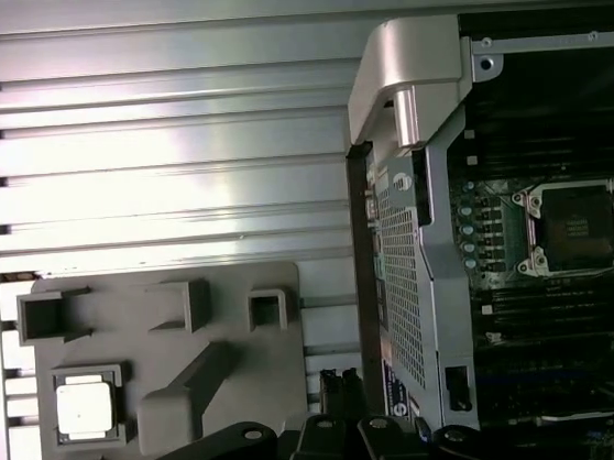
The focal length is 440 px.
[request] Give me the range from the camera to the grey fixture tray @ (226, 303).
(A) 355 mm
(B) 1980 mm
(C) 1116 mm
(D) 629 mm
[reply] (A) 355 mm
[request] Tell me the distance from the viewpoint to point (144, 174).
(A) 608 mm
(B) 1698 mm
(C) 364 mm
(D) 1016 mm
[reply] (C) 364 mm
[request] Camera distance of point (594, 285)?
(A) 1097 mm
(B) 503 mm
(C) 743 mm
(D) 341 mm
[reply] (D) 341 mm
[request] Is distance camera to the cpu @ (85, 406) smaller than 200 mm?
(A) No
(B) Yes
[reply] (A) No
[request] I want to know how far the grey fixture tray @ (226, 303) is from the cpu @ (85, 406).
(A) 943 mm
(B) 492 mm
(C) 134 mm
(D) 257 mm
[reply] (C) 134 mm
[request] I'd like to know the distance between point (144, 174) and point (11, 264).
(A) 135 mm
(B) 257 mm
(C) 491 mm
[reply] (A) 135 mm
[request] the depth at point (88, 309)?
(A) 353 mm
(B) 620 mm
[reply] (A) 353 mm
